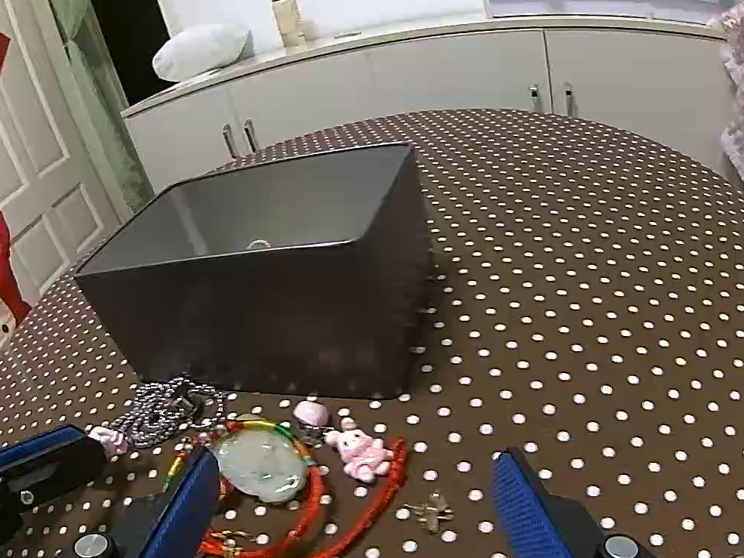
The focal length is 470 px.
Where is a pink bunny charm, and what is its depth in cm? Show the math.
Pixel: (363, 451)
Edge pixels: (348, 429), (378, 477)
Size in the image = sqrt((378 - 348)^2 + (477 - 429)^2) = 57 px
True size ≈ 2.0 cm
Distance = focal length * true size / size in the image = 470 * 2.0 / 57 = 16.5 cm
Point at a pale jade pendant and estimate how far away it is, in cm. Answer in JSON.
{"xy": [260, 467], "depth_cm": 15.6}
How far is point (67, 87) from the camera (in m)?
1.712
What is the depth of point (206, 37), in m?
1.201
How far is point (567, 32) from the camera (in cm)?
69.6
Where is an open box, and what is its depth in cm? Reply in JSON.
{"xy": [272, 303], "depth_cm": 15.8}
